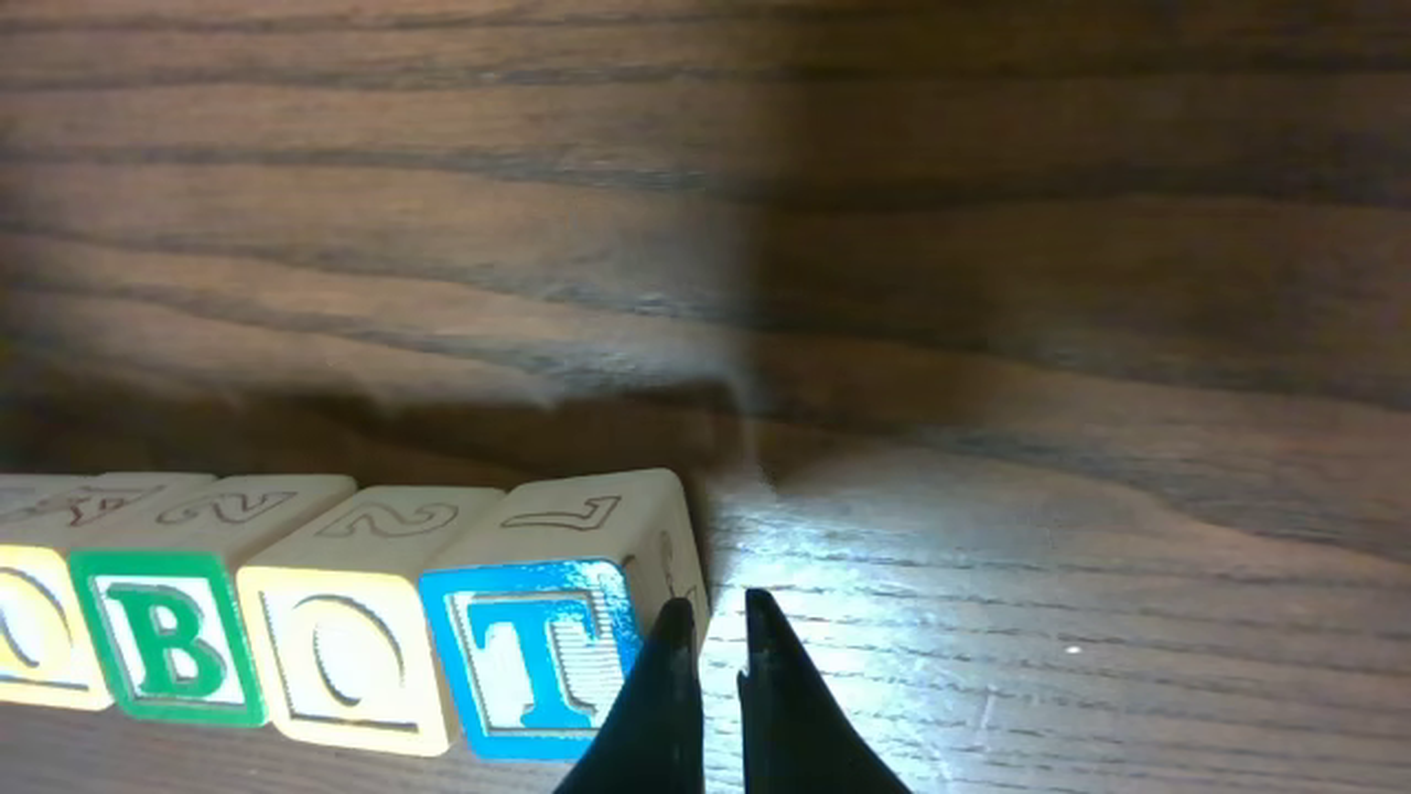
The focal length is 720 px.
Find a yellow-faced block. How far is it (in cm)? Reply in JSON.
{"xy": [331, 603], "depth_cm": 9.8}
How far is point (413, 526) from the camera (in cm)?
11.0
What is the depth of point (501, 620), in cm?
9.3
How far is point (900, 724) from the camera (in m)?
0.119
